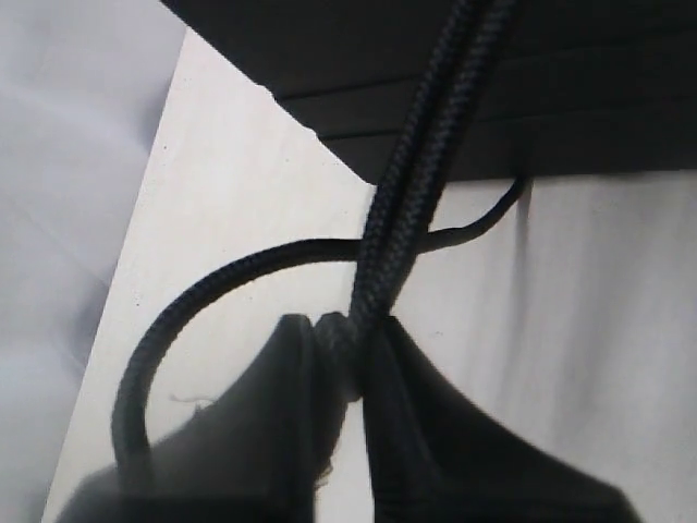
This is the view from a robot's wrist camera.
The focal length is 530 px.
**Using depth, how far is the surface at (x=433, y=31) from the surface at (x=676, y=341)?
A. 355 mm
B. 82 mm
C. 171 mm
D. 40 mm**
C.

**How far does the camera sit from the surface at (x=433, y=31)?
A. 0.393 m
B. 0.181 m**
B.

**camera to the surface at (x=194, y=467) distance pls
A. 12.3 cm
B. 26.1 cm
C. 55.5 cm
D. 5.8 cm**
D.

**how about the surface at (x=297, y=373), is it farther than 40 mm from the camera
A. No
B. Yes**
B.

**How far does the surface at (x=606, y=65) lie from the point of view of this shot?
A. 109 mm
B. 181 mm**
B.

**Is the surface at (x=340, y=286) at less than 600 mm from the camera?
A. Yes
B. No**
A.

